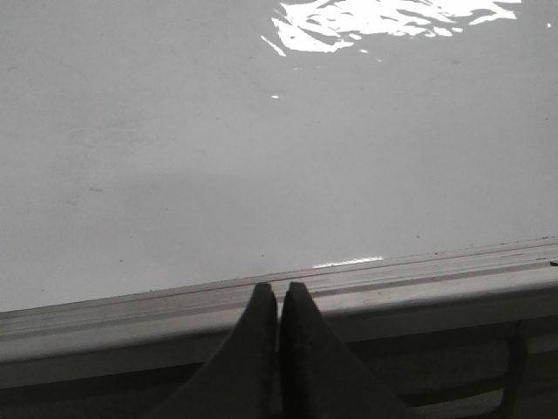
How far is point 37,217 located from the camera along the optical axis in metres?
0.198

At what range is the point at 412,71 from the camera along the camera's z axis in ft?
0.627

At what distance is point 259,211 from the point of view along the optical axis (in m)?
0.190

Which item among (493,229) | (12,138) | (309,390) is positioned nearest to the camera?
(309,390)

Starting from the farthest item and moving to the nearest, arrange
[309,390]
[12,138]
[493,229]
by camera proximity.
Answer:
1. [12,138]
2. [493,229]
3. [309,390]

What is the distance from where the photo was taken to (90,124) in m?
0.200

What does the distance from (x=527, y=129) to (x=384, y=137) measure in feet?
0.194

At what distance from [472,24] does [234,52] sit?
0.106m

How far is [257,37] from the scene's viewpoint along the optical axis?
0.651 ft

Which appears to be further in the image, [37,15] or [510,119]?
[37,15]

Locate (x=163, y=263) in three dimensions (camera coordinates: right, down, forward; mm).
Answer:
(-51, 31, 191)

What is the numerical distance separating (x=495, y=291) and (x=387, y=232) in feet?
0.156

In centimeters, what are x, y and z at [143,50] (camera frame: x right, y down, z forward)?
(-6.3, -6.6, 20.2)

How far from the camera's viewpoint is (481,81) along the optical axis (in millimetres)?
188

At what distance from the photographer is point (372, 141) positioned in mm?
189

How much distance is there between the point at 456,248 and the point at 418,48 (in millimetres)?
89

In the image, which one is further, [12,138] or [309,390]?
[12,138]

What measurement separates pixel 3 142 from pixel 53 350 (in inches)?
3.85

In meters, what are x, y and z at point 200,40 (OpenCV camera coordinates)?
(-0.037, -0.070, 0.200)

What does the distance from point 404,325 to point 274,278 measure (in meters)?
0.058

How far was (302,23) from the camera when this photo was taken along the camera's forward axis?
0.650 ft

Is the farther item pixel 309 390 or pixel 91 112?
pixel 91 112

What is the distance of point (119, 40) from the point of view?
0.203 meters
